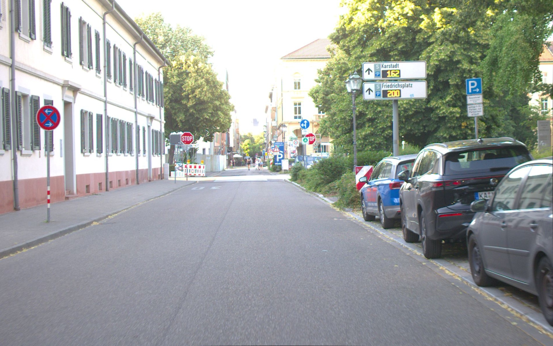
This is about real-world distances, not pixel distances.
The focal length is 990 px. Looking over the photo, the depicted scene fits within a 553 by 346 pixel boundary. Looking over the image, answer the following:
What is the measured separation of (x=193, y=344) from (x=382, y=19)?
172 feet

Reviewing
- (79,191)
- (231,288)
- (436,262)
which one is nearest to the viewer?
(231,288)

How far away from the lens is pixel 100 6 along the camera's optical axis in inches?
1583

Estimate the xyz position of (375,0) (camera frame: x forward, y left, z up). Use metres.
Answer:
(58.72, -5.98, 9.96)

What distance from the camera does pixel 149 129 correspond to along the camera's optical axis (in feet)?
188

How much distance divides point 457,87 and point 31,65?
1360 inches

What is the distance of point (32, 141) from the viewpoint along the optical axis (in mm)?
28766

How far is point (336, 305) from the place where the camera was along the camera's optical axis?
32.7ft

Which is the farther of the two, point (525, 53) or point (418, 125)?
point (418, 125)

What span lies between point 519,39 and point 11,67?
47.0ft

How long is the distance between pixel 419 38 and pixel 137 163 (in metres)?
18.4

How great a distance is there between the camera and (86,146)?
3636 cm

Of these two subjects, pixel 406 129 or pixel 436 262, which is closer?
pixel 436 262

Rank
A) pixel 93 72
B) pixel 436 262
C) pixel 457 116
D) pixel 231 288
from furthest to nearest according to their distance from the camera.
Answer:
pixel 457 116
pixel 93 72
pixel 436 262
pixel 231 288

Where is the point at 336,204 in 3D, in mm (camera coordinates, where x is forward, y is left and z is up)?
(29975, -1870, -1069)

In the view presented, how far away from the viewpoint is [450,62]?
56.2m

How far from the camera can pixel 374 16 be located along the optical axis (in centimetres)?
5893

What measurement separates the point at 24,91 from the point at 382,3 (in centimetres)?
3528

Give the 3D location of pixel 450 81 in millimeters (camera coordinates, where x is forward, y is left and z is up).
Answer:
(57620, -10285, 5094)

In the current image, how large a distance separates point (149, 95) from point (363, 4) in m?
14.8

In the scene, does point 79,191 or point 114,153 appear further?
point 114,153

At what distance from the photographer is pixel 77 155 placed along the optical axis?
3586cm

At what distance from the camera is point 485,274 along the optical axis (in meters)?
11.1
